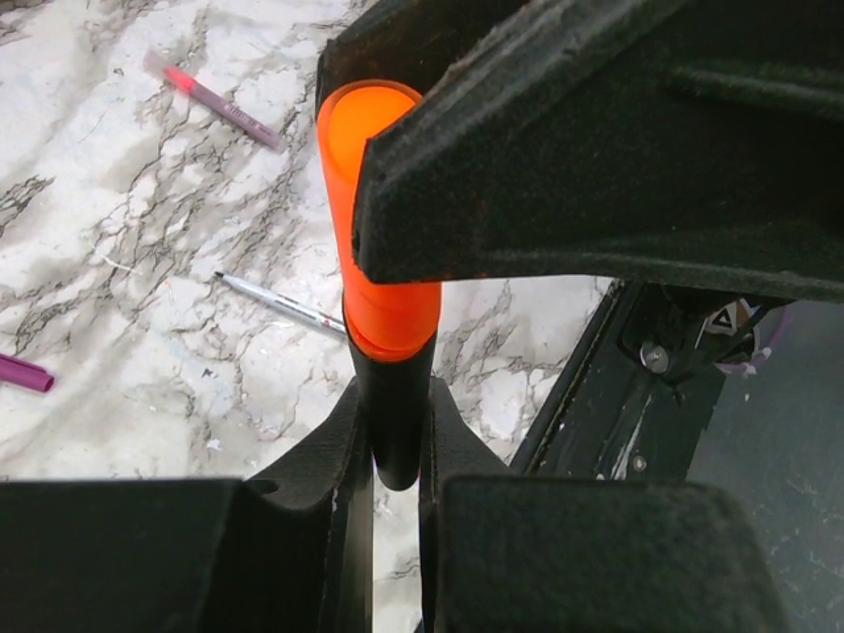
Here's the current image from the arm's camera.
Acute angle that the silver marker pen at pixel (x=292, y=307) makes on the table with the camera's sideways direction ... 18°
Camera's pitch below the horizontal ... 62°
